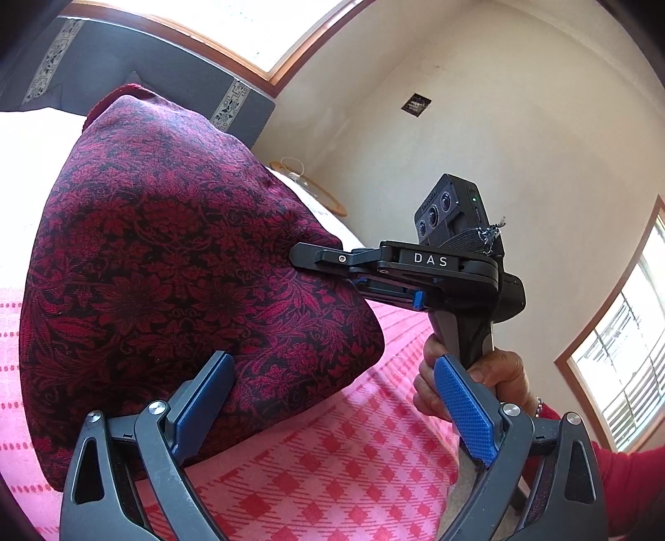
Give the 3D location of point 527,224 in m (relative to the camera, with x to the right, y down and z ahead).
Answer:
(1.126, -0.331, 1.162)

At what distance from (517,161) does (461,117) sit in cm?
48.0

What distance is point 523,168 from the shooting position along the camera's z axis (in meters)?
1.14

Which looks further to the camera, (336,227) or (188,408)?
(336,227)

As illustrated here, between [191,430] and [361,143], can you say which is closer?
[191,430]

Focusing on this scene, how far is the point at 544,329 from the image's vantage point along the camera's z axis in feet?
3.62

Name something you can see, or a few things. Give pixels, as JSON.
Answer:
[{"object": "pink checked bedspread", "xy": [332, 450]}, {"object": "garment", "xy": [166, 266]}, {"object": "red sleeve", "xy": [623, 479]}]

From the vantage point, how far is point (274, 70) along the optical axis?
118.6 centimetres

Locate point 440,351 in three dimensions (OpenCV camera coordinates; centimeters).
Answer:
(8.0, 5.2, 17.8)

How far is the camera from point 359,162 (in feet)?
5.71

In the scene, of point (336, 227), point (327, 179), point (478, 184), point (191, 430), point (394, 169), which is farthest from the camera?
point (327, 179)

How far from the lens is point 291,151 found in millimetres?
1687

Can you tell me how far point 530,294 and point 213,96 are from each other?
1957 millimetres

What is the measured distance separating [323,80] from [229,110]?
77.2cm

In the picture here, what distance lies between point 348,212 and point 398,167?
48.4 centimetres

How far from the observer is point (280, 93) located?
1259 millimetres

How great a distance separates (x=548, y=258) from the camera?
1093 mm

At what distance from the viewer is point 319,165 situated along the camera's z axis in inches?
75.26
